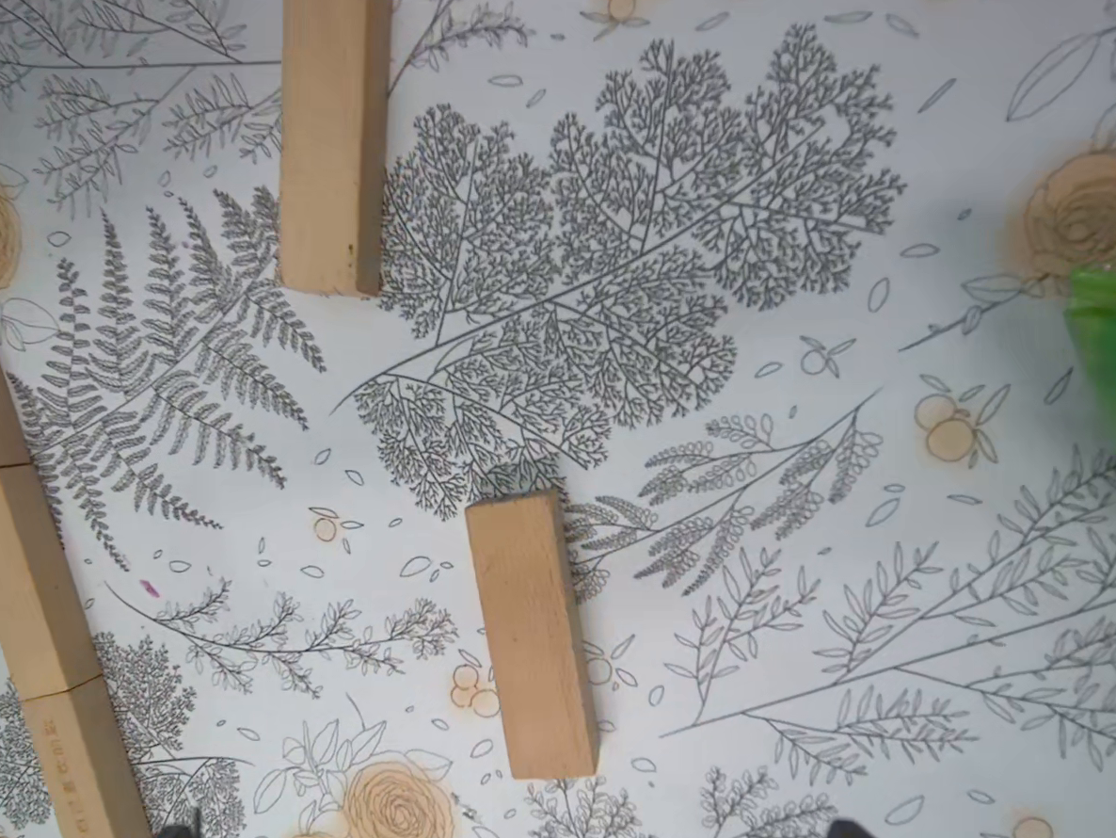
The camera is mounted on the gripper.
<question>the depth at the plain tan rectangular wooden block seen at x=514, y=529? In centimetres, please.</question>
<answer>about 17.6 cm</answer>
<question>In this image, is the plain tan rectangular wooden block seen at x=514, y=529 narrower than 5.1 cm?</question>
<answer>yes</answer>
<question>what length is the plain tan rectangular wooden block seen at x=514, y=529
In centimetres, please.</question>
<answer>about 7.6 cm</answer>
